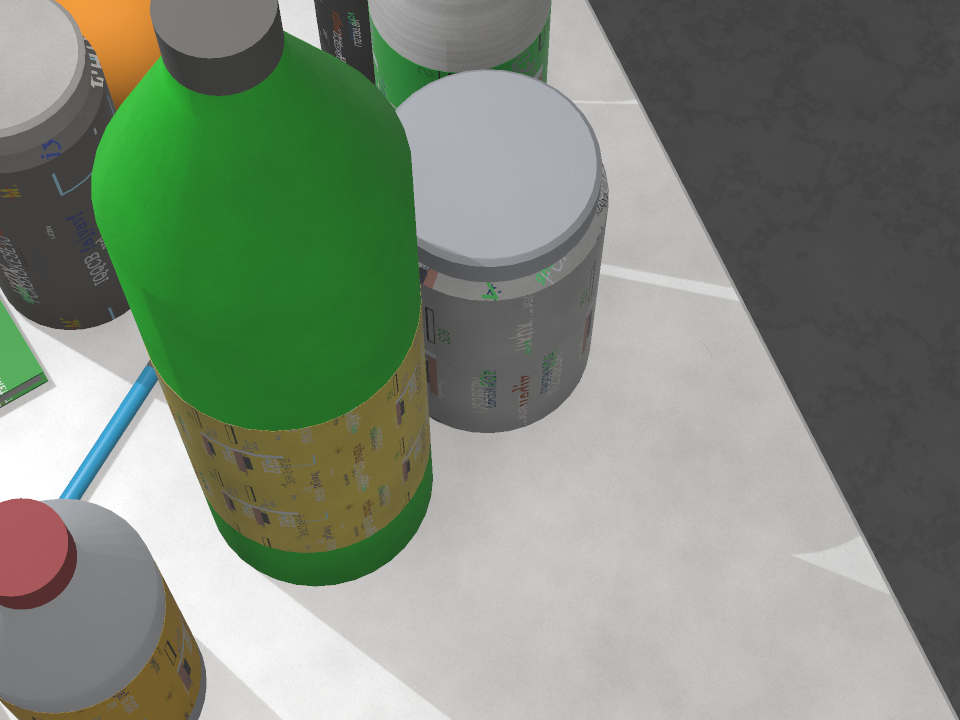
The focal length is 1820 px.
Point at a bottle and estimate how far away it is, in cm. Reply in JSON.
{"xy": [275, 286], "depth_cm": 47.6}
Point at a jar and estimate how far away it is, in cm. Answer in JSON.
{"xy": [504, 245], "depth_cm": 59.3}
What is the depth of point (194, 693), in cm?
65.3
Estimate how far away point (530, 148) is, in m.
0.608
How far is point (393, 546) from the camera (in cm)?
68.6
